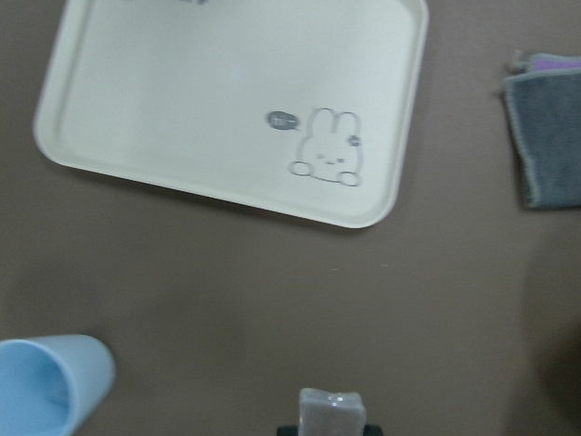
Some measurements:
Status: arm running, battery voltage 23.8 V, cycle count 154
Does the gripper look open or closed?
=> The gripper looks closed.
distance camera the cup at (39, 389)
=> About 336 millimeters
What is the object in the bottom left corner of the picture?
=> It is a light blue cup lying on its side.
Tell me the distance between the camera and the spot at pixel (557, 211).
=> About 357 millimeters
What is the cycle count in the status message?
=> The cycle count is 154.
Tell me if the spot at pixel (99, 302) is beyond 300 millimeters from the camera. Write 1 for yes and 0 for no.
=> 1
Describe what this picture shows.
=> A white tray with a bunny drawing, a light blue cup and a folded grey cloth are on a brown surface, with part of a gripper at the bottom edge.
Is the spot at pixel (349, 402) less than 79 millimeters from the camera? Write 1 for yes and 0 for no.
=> 0
